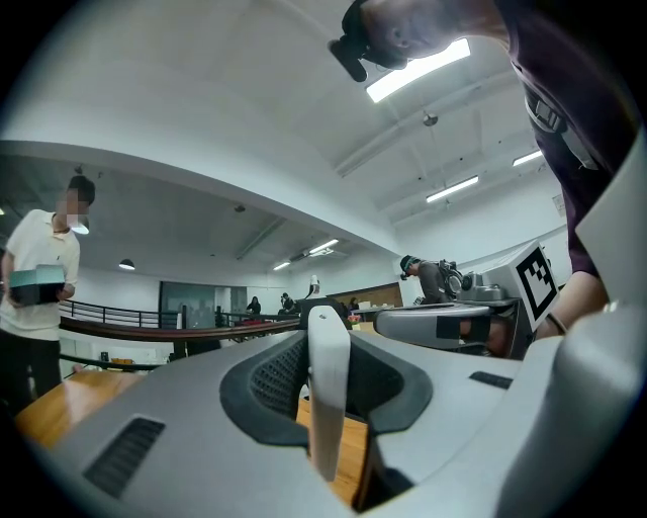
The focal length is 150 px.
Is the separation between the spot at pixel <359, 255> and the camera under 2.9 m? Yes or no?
no

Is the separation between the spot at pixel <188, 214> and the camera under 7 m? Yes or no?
yes

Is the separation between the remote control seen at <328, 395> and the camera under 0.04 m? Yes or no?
no

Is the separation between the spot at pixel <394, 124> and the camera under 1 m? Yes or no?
no

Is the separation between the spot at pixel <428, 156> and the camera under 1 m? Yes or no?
no

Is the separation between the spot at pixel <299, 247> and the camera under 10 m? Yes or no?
yes

